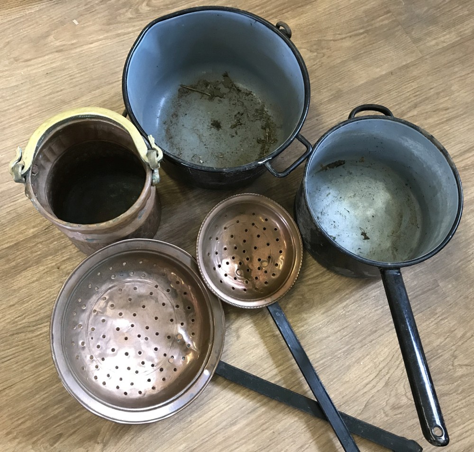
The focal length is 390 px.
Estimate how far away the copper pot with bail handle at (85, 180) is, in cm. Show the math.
Edge pixels: (11, 176), (159, 176)
Actual size ≈ 26.3 cm
Apparent size = 159 - 11 = 148 px
Depth = focal length · actual size / apparent size = 390 · 26.3 / 148 = 69.3 cm
